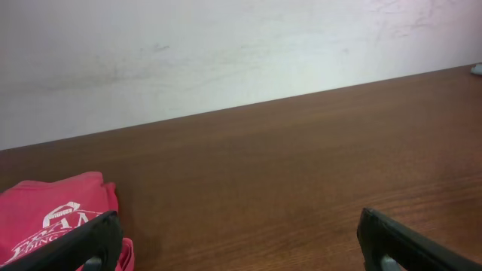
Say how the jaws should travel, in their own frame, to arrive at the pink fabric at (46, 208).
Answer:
9.5in to the left, 5.5in down, 6.2in forward
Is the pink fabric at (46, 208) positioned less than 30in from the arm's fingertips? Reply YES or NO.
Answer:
YES
